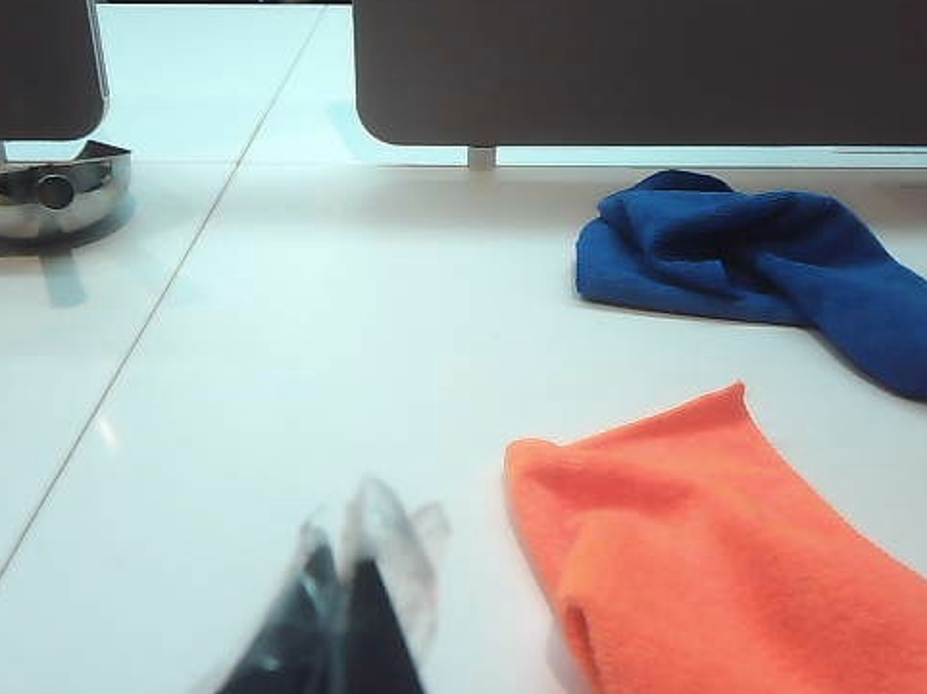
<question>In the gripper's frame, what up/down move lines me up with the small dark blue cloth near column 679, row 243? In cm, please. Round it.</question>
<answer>The gripper's vertical error to the small dark blue cloth near column 679, row 243, expressed in its own frame, is 17 centimetres down.</answer>
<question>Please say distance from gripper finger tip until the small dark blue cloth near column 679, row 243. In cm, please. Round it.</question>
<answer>From the fingertips, the distance to the small dark blue cloth near column 679, row 243 comes to 44 centimetres.</answer>
